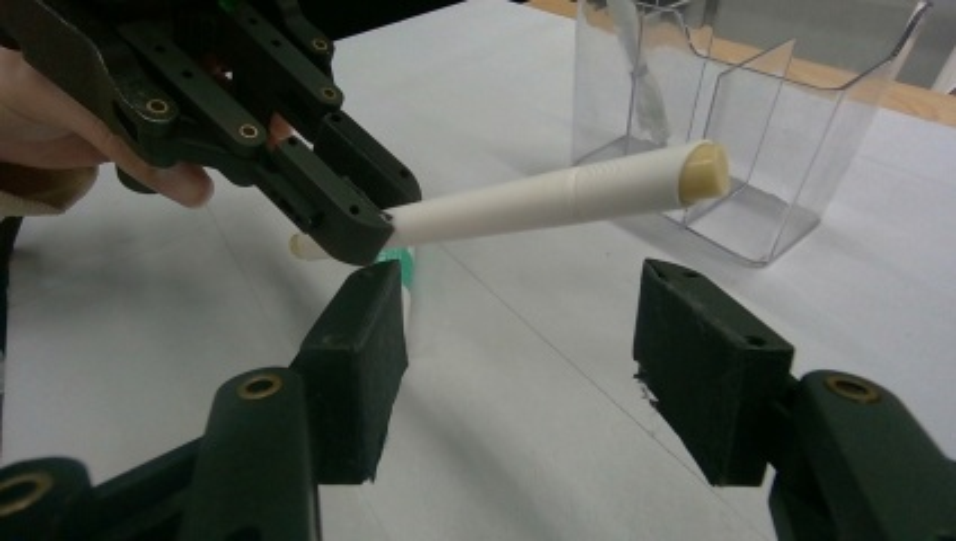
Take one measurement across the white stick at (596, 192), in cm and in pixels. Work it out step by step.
True span ≈ 8.6 cm
Edge pixels: (393, 234), (724, 167)
Span in pixels = √((724 - 393)² + (234 - 167)²) = 338 px
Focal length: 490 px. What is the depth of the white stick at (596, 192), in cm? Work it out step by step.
Depth = focal length × true span / span in pixels = 490 × 8.6 / 338 = 12.5 cm
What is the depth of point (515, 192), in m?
0.12
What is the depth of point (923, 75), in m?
1.29
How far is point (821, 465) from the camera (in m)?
0.06
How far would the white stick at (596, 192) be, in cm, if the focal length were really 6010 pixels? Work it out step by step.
Depth = focal length × true span / span in pixels = 6010 × 8.6 / 338 = 152.9 cm
